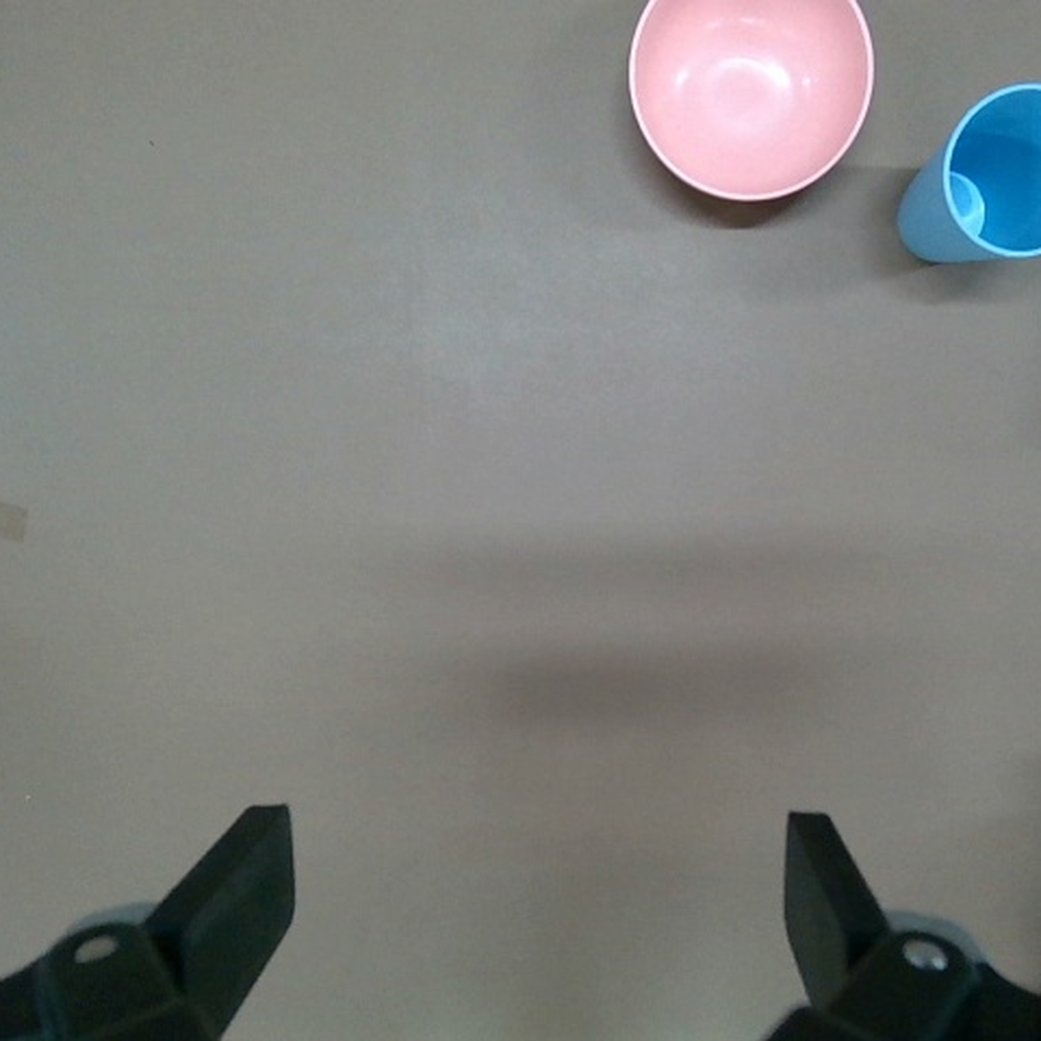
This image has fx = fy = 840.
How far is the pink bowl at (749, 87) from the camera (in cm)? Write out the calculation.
Real span ≈ 13.1 cm
Edges: (632, 99), (868, 99)
Span in pixels = 868 − 632 = 236 px
Depth = focal length × real span ÷ span in pixels = 840 × 13.1 ÷ 236 = 46.6 cm
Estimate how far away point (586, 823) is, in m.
0.580
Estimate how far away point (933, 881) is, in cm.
58.7
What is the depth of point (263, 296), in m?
0.528
